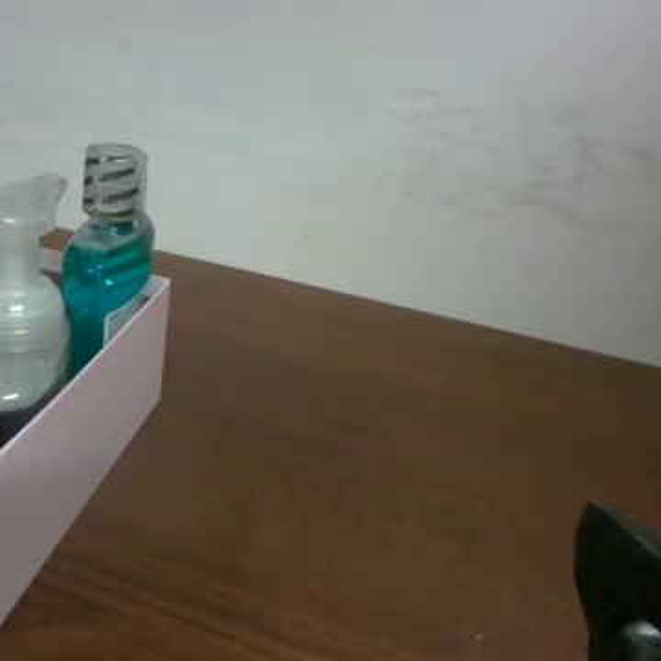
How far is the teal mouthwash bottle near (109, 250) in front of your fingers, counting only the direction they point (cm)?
21.6 centimetres
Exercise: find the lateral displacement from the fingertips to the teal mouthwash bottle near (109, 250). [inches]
Left 2.7 inches
